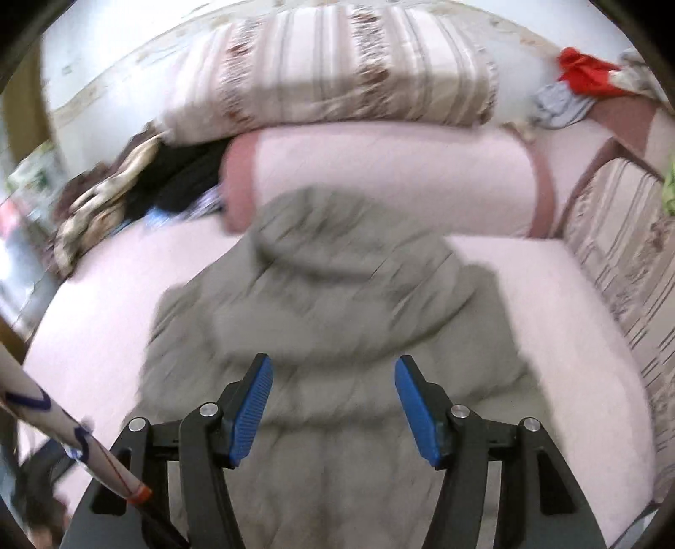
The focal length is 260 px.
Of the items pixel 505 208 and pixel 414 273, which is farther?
pixel 505 208

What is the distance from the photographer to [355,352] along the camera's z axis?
0.723ft

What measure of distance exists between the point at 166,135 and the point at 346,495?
0.741 m

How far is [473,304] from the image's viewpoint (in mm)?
254

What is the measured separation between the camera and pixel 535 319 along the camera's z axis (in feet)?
1.101

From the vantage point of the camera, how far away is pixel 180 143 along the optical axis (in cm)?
48.2

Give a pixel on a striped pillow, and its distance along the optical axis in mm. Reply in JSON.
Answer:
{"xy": [337, 71], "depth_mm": 351}

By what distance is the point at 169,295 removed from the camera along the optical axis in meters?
0.262

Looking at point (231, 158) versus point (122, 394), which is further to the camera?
point (231, 158)

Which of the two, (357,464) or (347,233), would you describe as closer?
(357,464)

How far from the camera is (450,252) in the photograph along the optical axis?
0.286 m

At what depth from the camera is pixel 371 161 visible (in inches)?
17.42

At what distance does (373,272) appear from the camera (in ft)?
0.924

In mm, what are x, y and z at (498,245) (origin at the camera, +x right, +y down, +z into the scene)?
(364, -100, 478)

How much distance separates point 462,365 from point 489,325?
0.060 meters

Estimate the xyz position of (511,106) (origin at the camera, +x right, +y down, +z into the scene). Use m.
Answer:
(0.537, -0.554, 0.483)

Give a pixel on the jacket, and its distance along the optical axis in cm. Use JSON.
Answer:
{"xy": [337, 304], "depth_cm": 25.4}

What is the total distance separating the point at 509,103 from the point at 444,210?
0.496 metres

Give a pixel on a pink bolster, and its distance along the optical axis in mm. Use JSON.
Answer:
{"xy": [388, 181], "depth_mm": 453}

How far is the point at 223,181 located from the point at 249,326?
1.426 feet
